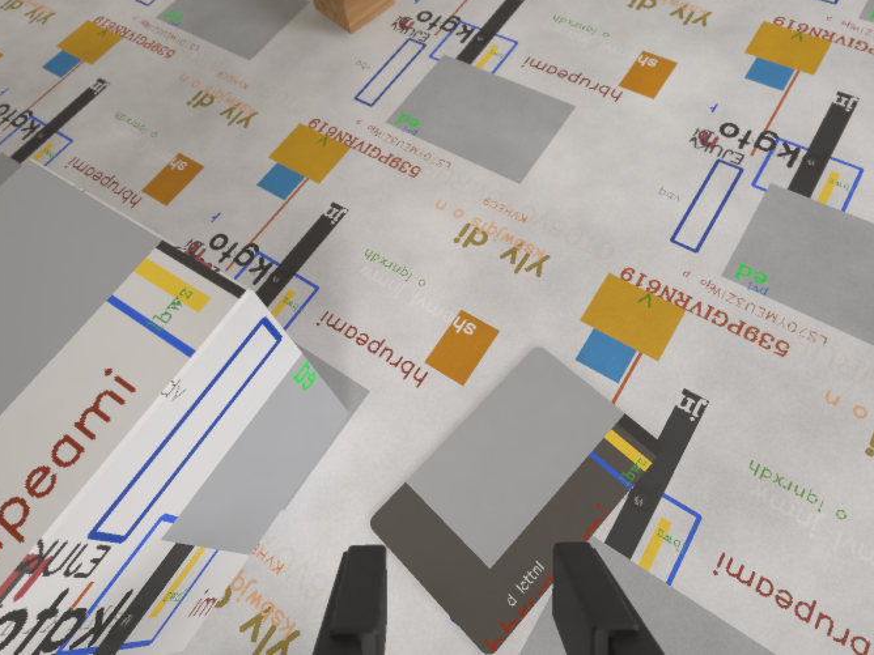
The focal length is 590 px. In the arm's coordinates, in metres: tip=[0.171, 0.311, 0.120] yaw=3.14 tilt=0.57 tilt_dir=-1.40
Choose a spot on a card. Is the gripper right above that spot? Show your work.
Card: at (513, 494)
Going straight down, the gripper lands at: (478, 586)
Offset right in the picture ≈ 0.013 m
Offset up in the picture ≈ 0.027 m
Picture right, in the arm's axes = (cos(yaw), sin(yaw)) = (cos(3.14), sin(3.14)) = (-1.000, 0.002)
Picture up, in the arm's axes = (-sin(yaw), cos(yaw)) = (-0.002, -1.000)
Move = offset right * picture right + offset up * picture up = 0.013 * (-1.000, 0.002) + 0.027 * (-0.002, -1.000) = (-0.013, -0.027) m
New position = tip + move = (0.171, 0.311) + (-0.013, -0.027) = (0.158, 0.284) m
Length of the move = sqrt((-0.013)^2 + (-0.027)^2) = 0.030 m
Lined up (within 0.02 m)? 0.030 >= 0.02, so no
